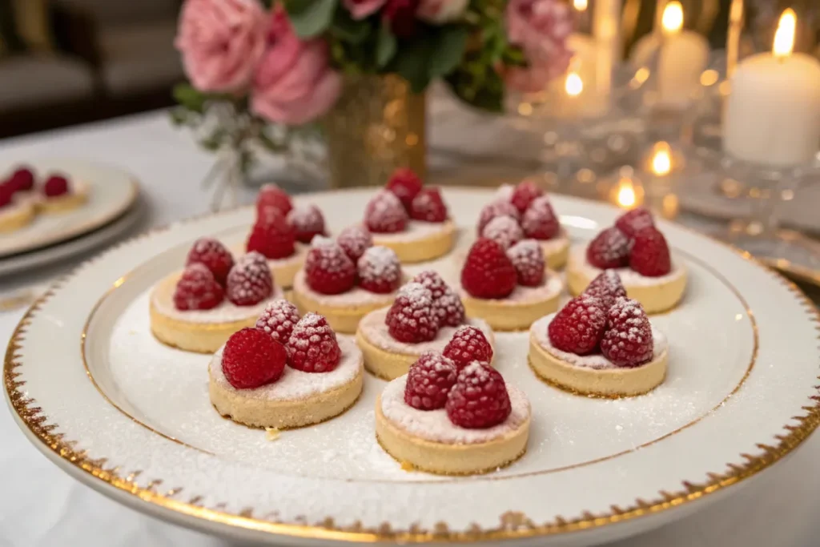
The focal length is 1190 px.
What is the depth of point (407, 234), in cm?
55.6
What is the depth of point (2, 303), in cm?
53.3
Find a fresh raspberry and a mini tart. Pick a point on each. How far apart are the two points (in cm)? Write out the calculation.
Fresh raspberry: at (627, 335), depth: about 43.6 cm
Mini tart: at (448, 437), depth: about 39.5 cm
Difference in the image plane: about 7.4 cm
Depth difference = 43.6 - 39.5 = 4.1 cm
Straight-line distance = sqrt(difference in the image plane^2 + depth difference^2) = sqrt(7.4^2 + 4.1^2) = 8.5 cm
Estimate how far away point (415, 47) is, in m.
0.569
